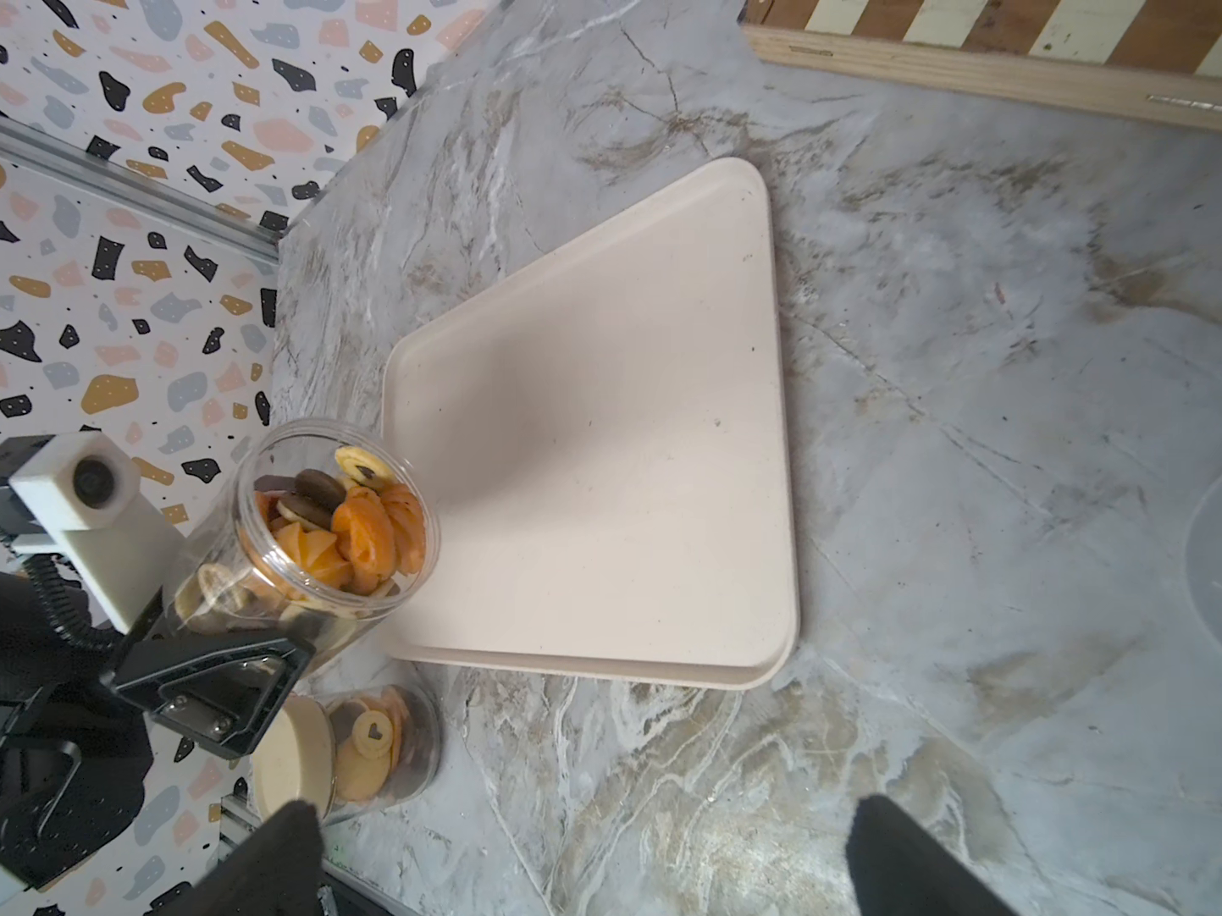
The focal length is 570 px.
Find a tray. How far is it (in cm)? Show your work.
Pixel: (584, 404)
Edge pixels: (588, 676), (596, 227)
Span in the image = √((596 - 588)² + (676 - 227)²) = 449 px
Physical span ≈ 27.1 cm
Depth = focal length × physical span / span in the image = 570 × 27.1 / 449 = 34.4 cm
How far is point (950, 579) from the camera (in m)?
0.235
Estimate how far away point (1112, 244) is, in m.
0.212
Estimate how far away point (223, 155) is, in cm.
69.5
